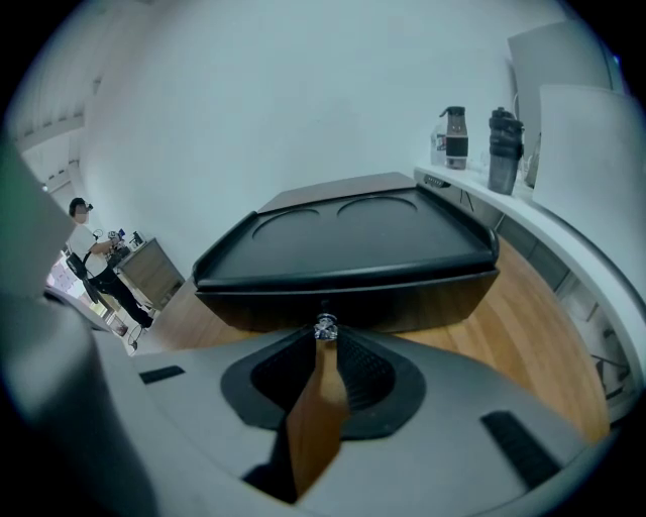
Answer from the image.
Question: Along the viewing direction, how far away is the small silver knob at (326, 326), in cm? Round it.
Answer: 11cm

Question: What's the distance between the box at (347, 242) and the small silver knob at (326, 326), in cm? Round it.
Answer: 7cm

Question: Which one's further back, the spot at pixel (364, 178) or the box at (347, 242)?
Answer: the spot at pixel (364, 178)

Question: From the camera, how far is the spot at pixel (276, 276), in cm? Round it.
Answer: 10cm

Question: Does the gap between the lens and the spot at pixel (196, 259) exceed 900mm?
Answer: yes

